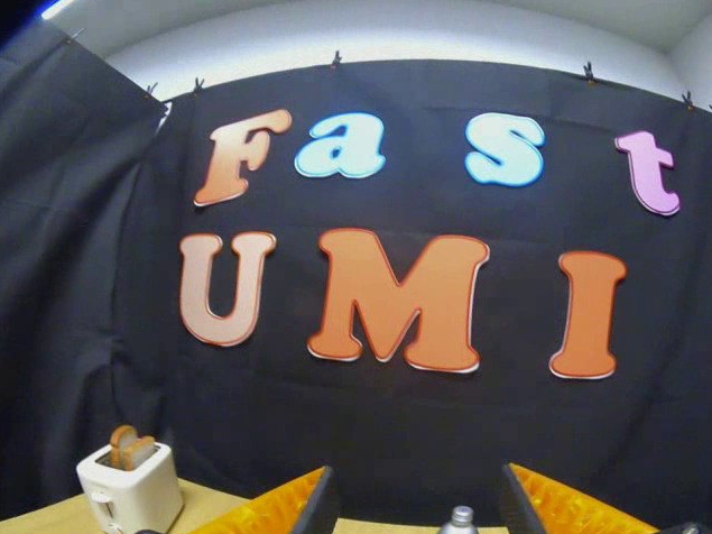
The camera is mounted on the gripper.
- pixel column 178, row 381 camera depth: 90.1 cm
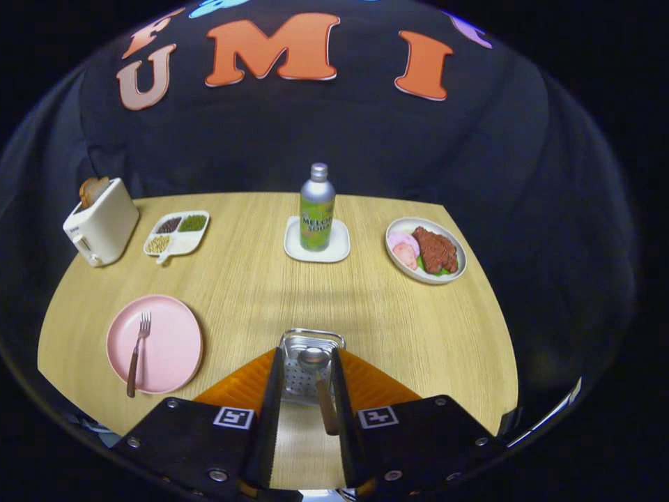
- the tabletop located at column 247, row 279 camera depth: 40.6 cm
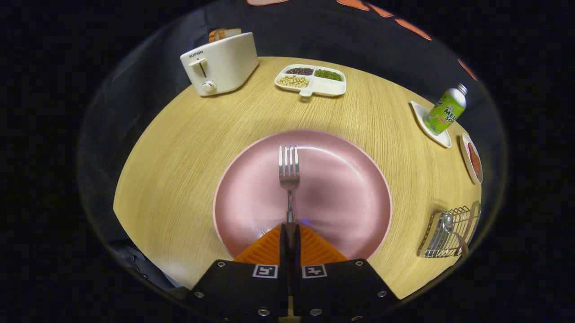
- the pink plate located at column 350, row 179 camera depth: 18.5 cm
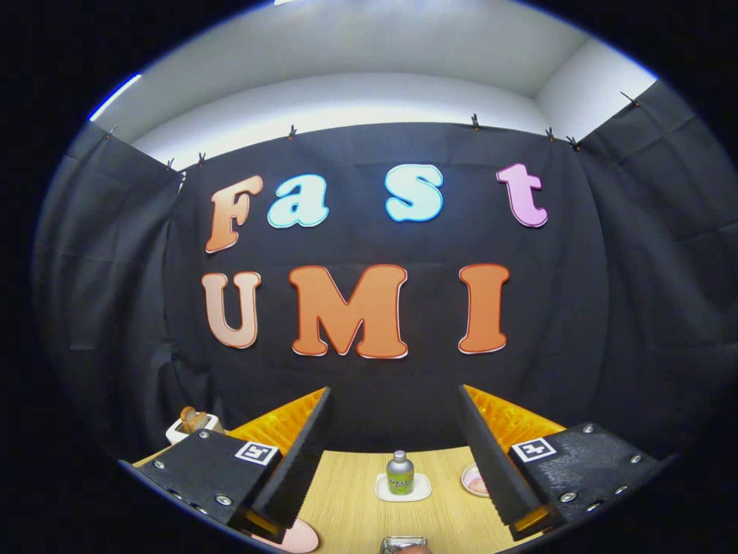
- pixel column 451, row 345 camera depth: 70.8 cm
